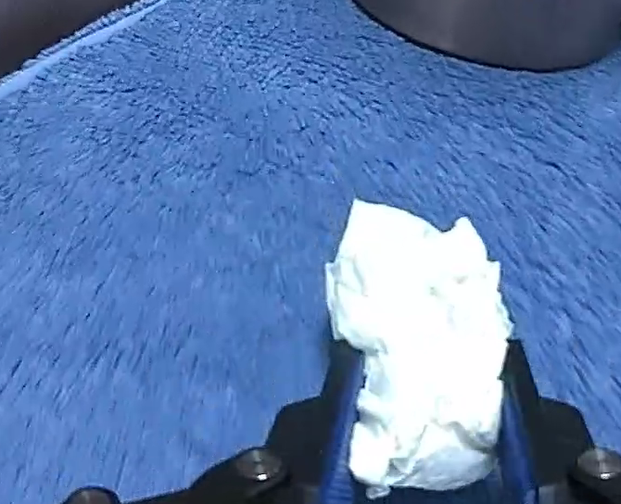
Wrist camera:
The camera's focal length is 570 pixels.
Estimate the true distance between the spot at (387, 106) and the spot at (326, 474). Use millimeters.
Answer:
147
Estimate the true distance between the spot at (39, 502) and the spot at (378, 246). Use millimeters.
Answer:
105
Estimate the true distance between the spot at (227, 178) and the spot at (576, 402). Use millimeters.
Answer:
123
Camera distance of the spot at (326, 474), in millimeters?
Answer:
85
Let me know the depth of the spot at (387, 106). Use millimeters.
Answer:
200
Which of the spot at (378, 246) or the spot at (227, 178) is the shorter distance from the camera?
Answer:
spot at (378, 246)
